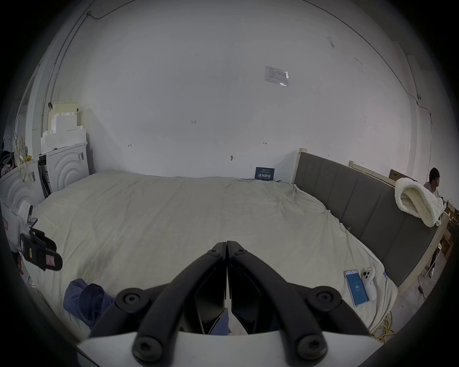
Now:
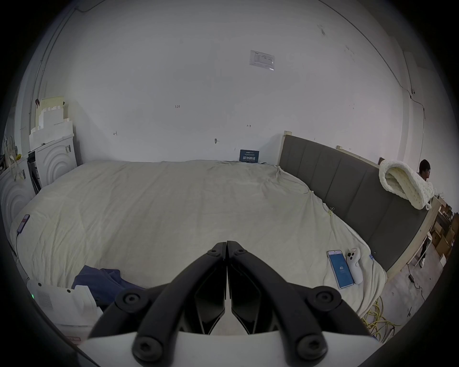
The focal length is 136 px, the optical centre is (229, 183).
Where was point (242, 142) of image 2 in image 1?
[258, 159]
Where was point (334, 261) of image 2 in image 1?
[350, 280]
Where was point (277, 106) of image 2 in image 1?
[292, 123]
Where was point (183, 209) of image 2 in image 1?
[203, 230]
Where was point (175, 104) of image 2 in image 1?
[191, 120]
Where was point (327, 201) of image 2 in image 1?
[344, 221]
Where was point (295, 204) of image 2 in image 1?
[313, 224]
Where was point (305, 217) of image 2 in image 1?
[323, 237]
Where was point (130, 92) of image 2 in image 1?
[146, 104]
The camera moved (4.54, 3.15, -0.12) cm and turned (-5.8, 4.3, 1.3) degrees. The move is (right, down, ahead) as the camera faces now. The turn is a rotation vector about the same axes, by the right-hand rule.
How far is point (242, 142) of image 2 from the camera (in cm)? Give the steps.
In image 1: (258, 159)
Lens distortion: small
Without the rotation = (258, 159) rotated by (5.8, -4.3, -1.3) degrees = (247, 144)
Shift in x = 247 − 242 = 5 px, too small to triangulate
Estimated depth ≈ 113.4 cm
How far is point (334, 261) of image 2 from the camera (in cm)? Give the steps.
In image 1: (350, 280)
Lens distortion: too large to triangulate
Estimated depth ≈ 30.7 cm
